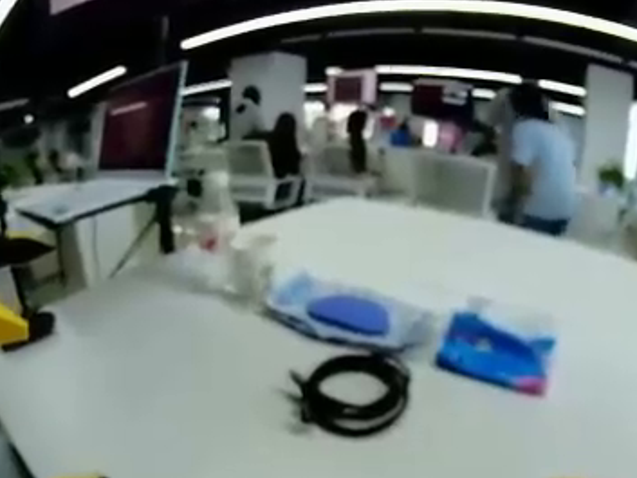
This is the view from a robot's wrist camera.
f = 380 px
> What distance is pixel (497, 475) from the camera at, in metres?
Estimated at 0.238 metres.
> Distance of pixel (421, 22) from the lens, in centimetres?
463.7 centimetres from the camera.
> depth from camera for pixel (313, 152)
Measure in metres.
It's about 3.070 metres away.
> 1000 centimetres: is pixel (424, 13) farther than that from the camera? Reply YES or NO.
NO
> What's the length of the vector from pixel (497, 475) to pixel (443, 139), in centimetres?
~347.5 centimetres
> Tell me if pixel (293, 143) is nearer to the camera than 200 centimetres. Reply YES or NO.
NO
